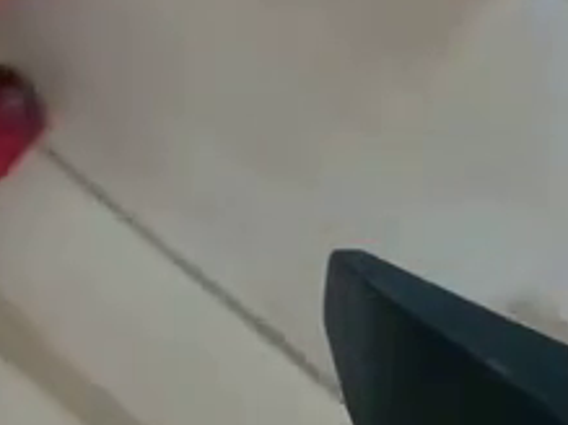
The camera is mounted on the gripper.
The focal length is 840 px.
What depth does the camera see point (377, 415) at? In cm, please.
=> 10.1 cm.
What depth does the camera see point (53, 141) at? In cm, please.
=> 16.8 cm.
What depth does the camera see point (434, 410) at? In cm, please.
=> 8.9 cm.
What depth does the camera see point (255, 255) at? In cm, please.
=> 17.7 cm.
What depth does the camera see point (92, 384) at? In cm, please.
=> 18.6 cm.
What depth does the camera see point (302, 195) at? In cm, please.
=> 17.3 cm.
